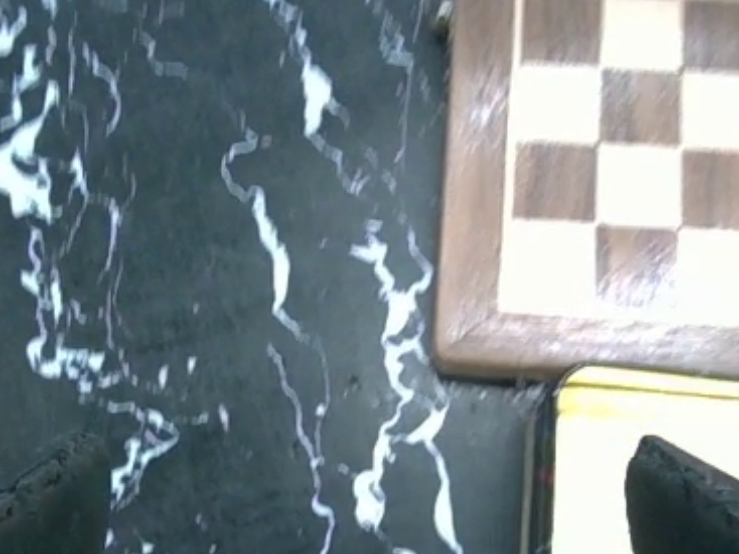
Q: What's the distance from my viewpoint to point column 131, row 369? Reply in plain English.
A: Point column 131, row 369 lies at roughly 33.6 cm from the camera.
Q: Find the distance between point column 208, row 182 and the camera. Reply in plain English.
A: From the lens, point column 208, row 182 is about 35.4 cm away.
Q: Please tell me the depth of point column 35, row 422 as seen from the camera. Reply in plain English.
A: Along the camera's viewing axis, point column 35, row 422 is 33.3 cm out.
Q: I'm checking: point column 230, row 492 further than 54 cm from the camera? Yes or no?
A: No.
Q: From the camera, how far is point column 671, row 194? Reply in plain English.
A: The distance between the lens and point column 671, row 194 is 31.4 cm.
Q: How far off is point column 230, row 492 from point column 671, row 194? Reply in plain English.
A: The Euclidean distance from point column 671, row 194 to point column 230, row 492 measures 19.4 cm.
